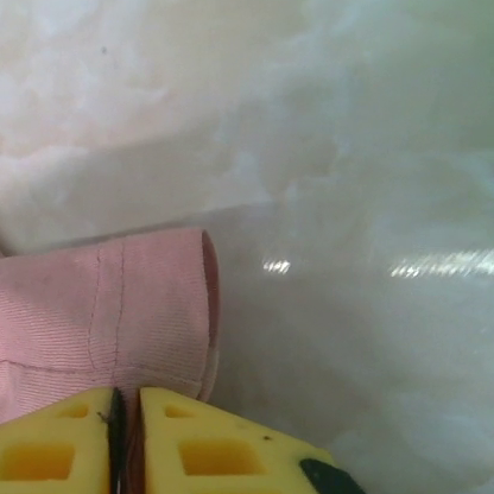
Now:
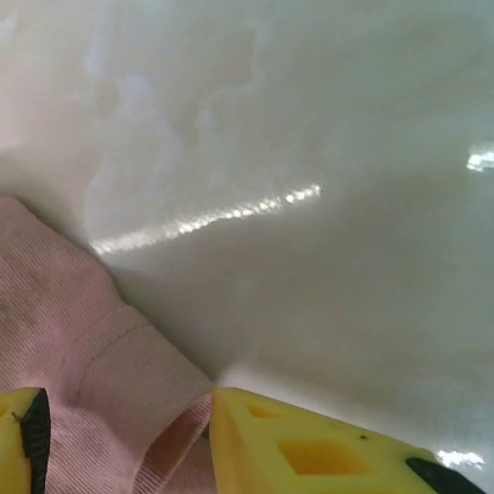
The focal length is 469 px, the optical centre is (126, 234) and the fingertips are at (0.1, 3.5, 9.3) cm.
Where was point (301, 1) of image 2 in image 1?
[372, 135]
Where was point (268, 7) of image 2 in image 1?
[350, 133]
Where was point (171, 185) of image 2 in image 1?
[257, 230]
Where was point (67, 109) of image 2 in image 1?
[189, 161]
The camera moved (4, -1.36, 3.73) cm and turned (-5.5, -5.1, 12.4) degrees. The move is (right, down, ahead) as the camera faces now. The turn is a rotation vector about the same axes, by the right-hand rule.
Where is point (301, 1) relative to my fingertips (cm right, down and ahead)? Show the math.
Same point in image 1: (372, 135)
Lens distortion: small
Without the rotation = (372, 135) rotated by (5.5, 5.1, -12.4) degrees = (402, 20)
Shift in x = 402 - 301 = 101 px
Pixels from centre = 402 - 126 = 276 px
Depth = (focal length · move right - pixels from centre · move ahead) / shift = (469 · 4 - 276 · 3.73) / 101 = (1876 - 1029.48) / 101 = 846.52 / 101 = 8.4 cm
Right of the camera = (x - centre x) · depth / focal length = (301 - 126) · 8.4 / 469 = 3.1 cm
Down from the camera = (y - centre y) · depth / focal length = (1 - 234) · 8.4 / 469 = -4.2 cm
Offset = (right, down, depth) - fingertips = (3.1, -4.2, 8.4) - (0.1, 3.5, 9.3) = (3.0, -7.7, -0.9) cm
If I closed now, would that point be between the fingertips? no
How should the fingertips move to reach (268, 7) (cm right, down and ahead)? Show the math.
Same point in image 1: (350, 133)
Lens distortion: small
Without the rotation = (350, 133) rotated by (5.5, 5.1, -12.4) degrees = (377, 24)
Shift in x = 377 - 268 = 109 px
Pixels from centre = 377 - 126 = 251 px
Depth = (focal length · move right - pixels from centre · move ahead) / shift = (469 · 4 - 251 · 3.73) / 109 = (1876 - 936.23) / 109 = 939.77 / 109 = 8.6 cm
Right of the camera = (x - centre x) · depth / focal length = (268 - 126) · 8.6 / 469 = 2.6 cm
Down from the camera = (y - centre y) · depth / focal length = (7 - 234) · 8.6 / 469 = -4.2 cm
Offset = (right, down, depth) - fingertips = (2.6, -4.2, 8.6) - (0.1, 3.5, 9.3) = (2.5, -7.7, -0.7) cm
If I closed now, would that point be between the fingertips? no
